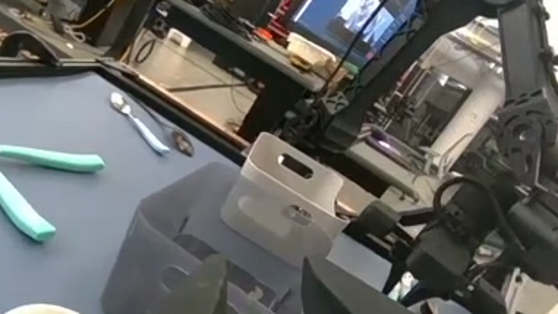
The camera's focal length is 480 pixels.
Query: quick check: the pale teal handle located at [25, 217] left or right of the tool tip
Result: Left
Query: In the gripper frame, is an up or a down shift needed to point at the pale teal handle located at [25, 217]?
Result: Down
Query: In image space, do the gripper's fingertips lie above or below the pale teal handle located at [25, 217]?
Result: Below
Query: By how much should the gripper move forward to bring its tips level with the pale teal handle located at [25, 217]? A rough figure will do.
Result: 23 centimeters
